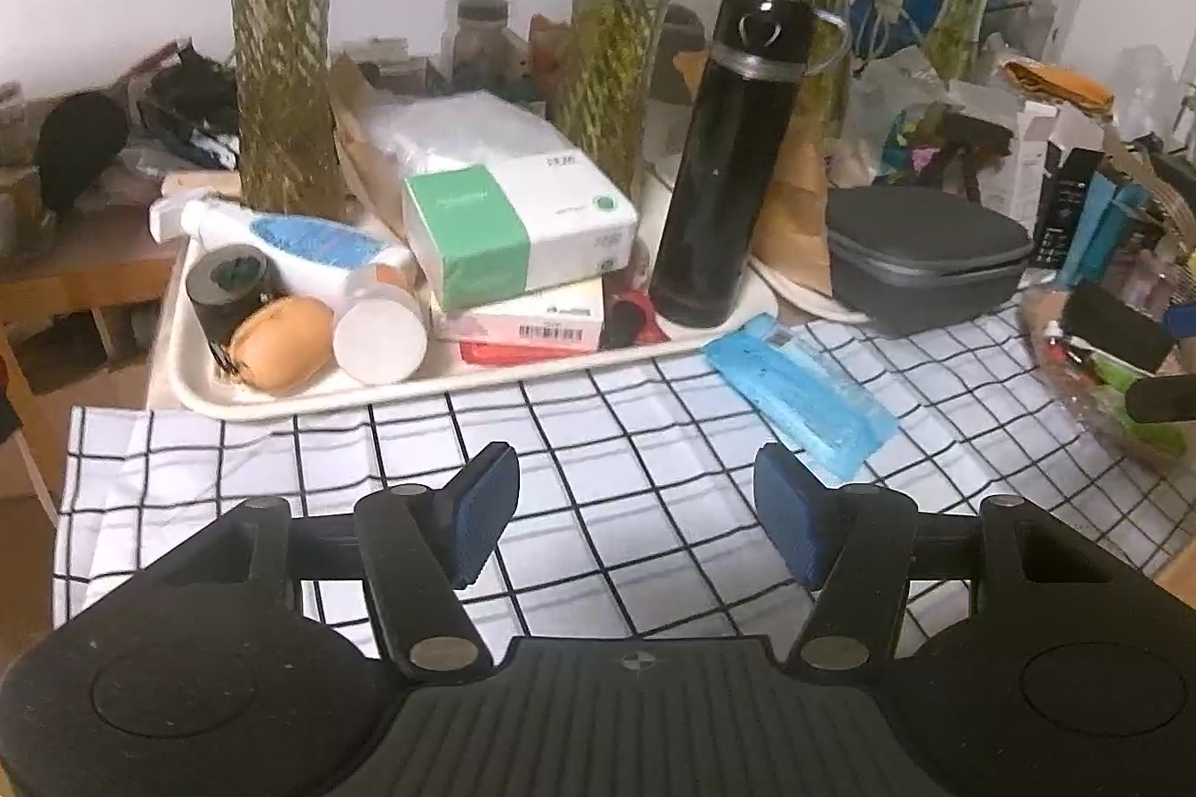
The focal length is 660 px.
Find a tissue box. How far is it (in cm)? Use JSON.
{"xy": [507, 229], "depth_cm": 38.1}
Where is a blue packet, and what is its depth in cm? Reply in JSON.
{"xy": [784, 378], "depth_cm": 41.9}
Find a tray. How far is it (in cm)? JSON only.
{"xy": [196, 378], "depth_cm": 32.7}
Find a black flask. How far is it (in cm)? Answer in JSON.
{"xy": [764, 28], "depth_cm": 36.3}
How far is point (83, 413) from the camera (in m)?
0.277
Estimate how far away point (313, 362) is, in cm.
34.0
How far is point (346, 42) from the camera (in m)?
0.810
